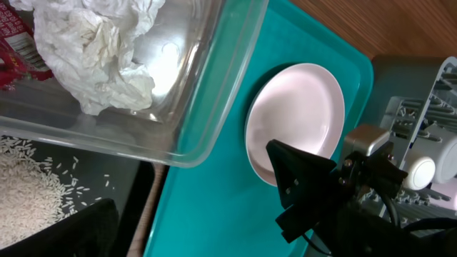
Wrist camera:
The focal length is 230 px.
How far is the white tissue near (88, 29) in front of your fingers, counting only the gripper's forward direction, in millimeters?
approximately 118 millimeters
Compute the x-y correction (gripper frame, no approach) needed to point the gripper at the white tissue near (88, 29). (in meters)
left by 0.106 meters, up by 0.063 meters
